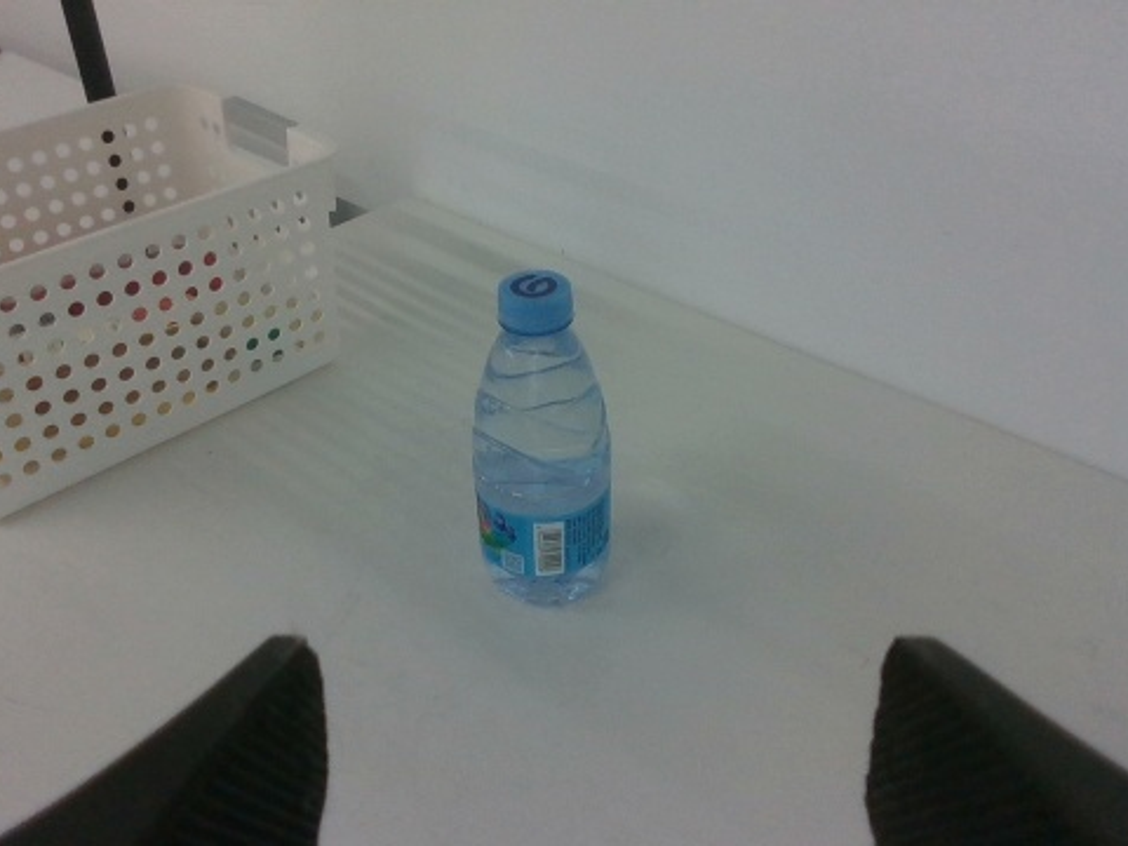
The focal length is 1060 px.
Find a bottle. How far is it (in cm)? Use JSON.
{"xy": [539, 403], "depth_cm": 43.9}
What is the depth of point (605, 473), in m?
0.478
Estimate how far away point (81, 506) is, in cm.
58.0
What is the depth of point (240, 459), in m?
0.612
